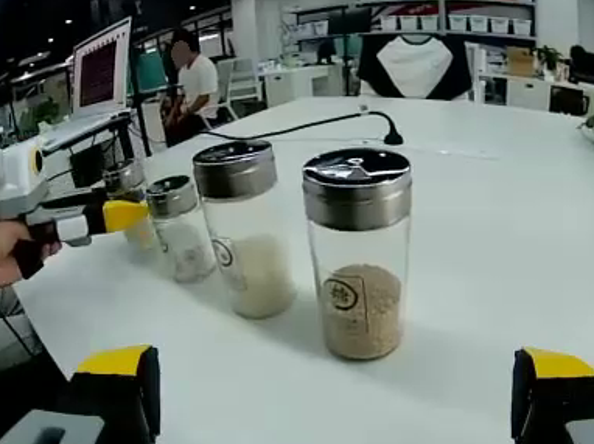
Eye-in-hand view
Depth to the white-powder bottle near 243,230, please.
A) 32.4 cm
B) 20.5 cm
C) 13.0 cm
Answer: B
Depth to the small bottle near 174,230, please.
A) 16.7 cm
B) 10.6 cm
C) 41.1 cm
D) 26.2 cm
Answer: D
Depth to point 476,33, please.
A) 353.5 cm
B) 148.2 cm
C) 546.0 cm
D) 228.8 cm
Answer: A
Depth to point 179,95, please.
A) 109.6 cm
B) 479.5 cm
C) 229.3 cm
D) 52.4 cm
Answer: C
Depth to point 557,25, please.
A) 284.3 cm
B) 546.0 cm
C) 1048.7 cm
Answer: A
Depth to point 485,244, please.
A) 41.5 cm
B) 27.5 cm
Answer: B
